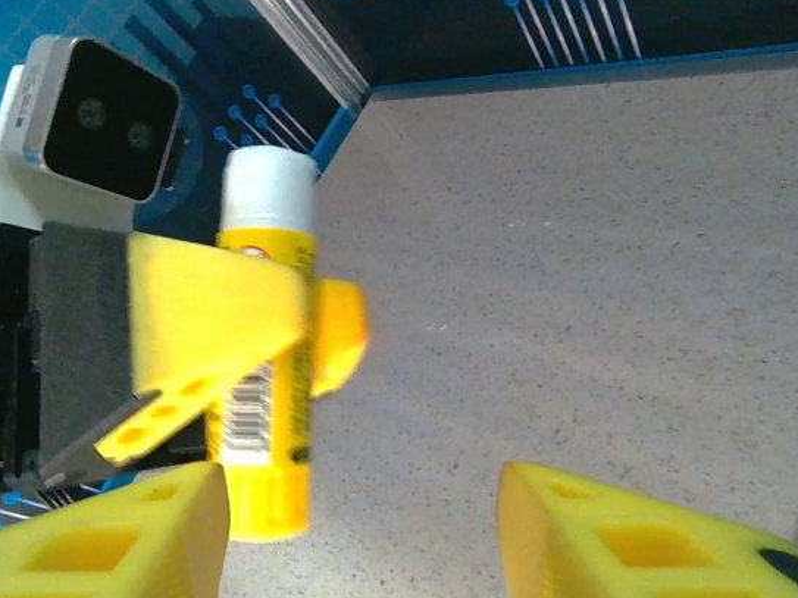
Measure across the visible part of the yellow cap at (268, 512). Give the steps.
True span ≈ 1.6 cm
Opposite edges: (268, 468), (269, 542)
Span in pixels = √((269 - 268)² + (542 - 468)²) = 74 px
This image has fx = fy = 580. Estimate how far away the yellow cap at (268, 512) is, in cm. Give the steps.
Depth = focal length × true span / span in pixels = 580 × 1.6 / 74 = 12.5 cm
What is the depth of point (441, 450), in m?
0.471
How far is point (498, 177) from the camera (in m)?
0.599
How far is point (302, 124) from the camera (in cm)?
86.1
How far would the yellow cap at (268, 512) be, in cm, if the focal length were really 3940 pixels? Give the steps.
Depth = focal length × true span / span in pixels = 3940 × 1.6 / 74 = 85.2 cm
